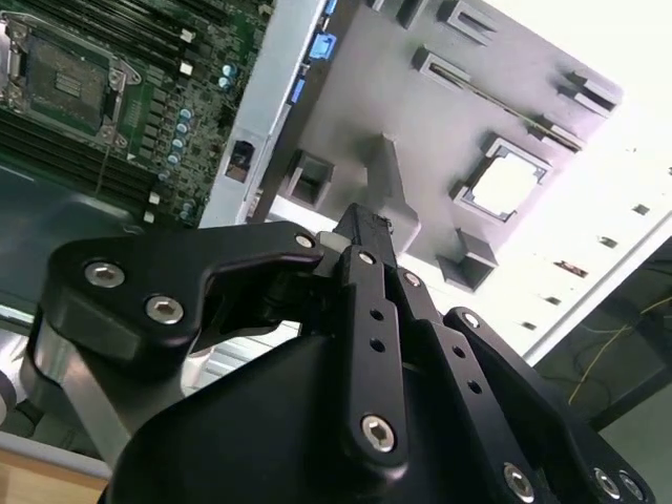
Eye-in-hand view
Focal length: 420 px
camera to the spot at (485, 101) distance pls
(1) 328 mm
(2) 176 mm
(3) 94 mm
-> 1
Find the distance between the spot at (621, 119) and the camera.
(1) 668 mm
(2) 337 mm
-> 2
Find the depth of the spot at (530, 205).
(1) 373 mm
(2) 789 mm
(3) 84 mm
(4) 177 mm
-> 1
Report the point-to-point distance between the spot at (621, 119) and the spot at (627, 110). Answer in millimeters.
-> 7 mm
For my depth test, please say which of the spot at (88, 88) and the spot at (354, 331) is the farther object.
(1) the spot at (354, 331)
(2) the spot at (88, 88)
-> 2
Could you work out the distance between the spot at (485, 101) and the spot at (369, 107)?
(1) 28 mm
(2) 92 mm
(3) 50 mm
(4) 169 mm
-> 2
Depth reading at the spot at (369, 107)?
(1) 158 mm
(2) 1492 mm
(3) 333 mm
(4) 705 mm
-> 3
